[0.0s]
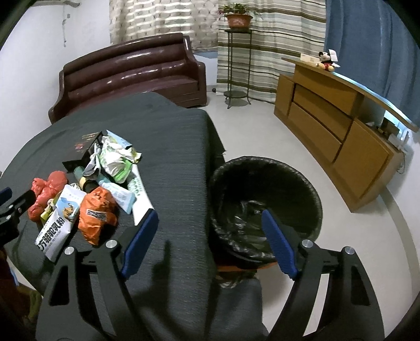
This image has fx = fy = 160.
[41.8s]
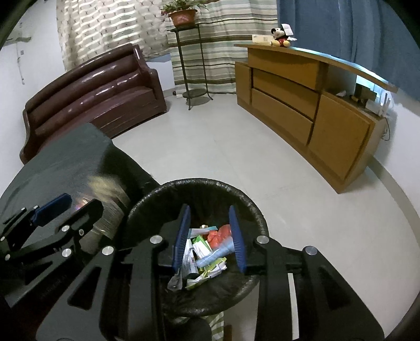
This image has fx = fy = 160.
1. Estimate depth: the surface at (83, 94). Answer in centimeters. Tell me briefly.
138.8 cm, roughly.
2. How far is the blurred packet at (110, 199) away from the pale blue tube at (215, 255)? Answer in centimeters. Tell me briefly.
Close to 20.6 cm.
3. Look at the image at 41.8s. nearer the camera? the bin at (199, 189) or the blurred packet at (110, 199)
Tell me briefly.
The blurred packet, by the look of it.
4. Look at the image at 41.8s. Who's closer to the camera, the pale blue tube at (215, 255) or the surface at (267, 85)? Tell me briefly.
Going with the pale blue tube at (215, 255).
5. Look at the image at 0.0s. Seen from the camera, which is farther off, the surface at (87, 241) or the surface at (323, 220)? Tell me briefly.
Probably the surface at (323, 220).
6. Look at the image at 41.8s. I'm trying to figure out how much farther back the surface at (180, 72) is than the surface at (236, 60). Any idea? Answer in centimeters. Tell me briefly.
About 27.6 cm.
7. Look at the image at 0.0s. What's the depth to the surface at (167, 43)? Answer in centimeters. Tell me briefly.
About 158.0 cm from the camera.
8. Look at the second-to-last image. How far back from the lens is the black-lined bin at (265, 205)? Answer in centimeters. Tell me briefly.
Roughly 40.8 cm.
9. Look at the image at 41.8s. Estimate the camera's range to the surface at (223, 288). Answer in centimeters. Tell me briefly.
18.9 cm.
